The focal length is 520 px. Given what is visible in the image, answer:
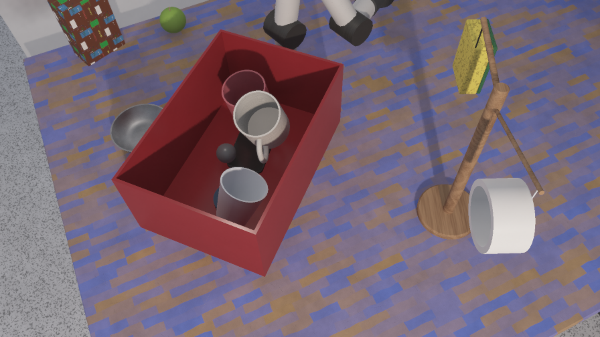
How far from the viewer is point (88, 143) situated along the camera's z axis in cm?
110.1

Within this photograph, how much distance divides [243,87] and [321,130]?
20.4 cm

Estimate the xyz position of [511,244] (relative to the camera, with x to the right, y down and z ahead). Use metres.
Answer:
(0.249, 0.090, 0.616)

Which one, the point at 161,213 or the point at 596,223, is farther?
the point at 596,223

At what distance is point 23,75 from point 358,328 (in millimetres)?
2291

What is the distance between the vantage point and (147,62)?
4.028 ft

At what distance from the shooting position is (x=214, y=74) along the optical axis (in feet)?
3.491

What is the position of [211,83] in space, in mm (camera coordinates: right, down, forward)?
(-180, -172, 1063)

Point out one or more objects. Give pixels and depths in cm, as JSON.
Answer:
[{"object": "cup", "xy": [241, 189], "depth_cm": 96.1}, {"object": "ball", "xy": [226, 153], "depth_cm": 102.1}, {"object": "sponge", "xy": [472, 58], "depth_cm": 81.7}]

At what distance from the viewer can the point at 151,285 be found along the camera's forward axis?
3.037ft

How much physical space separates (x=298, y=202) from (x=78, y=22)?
2.062ft

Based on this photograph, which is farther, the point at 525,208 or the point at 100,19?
the point at 100,19

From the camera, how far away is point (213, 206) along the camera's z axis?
100.7 centimetres

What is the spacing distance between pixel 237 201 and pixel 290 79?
0.314m

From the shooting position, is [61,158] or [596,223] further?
[61,158]

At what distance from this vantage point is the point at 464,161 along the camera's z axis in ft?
2.752

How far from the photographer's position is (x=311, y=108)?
1115 millimetres

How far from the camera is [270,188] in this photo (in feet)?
3.364
